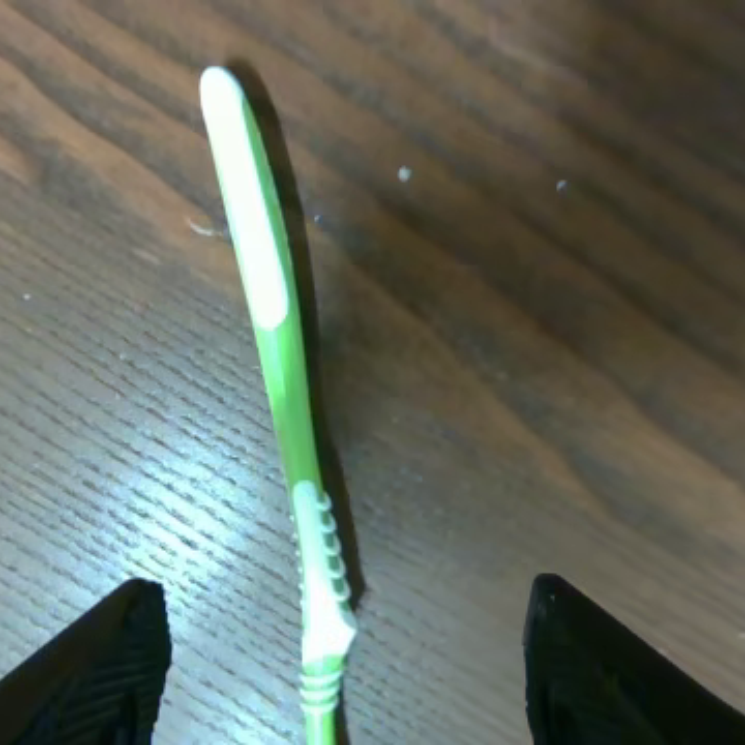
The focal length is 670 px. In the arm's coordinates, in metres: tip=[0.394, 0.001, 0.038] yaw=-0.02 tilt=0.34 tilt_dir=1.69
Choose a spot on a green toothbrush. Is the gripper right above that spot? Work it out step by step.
Green toothbrush: pixel (251, 203)
Spot straight below the gripper: (333, 506)
Error right in the image ≈ -0.016 m
Error up in the image ≈ 0.063 m
Image right, in the arm's axes = (cos(yaw), sin(yaw)) = (cos(-0.02), sin(-0.02)) = (1.000, -0.020)
Image up, in the arm's axes = (-sin(yaw), cos(yaw)) = (0.020, 1.000)
Move = error right × image right + error up × image up = -0.016 × (1.000, -0.020) + 0.063 × (0.020, 1.000) = (-0.015, 0.063) m
Target = tip + move = (0.394, 0.001) + (-0.015, 0.063) = (0.379, 0.064) m
Distance to move = √((-0.015)² + 0.063²) = 0.065 m
Lined up (within 0.02 m)? 0.065 ≥ 0.02, so no
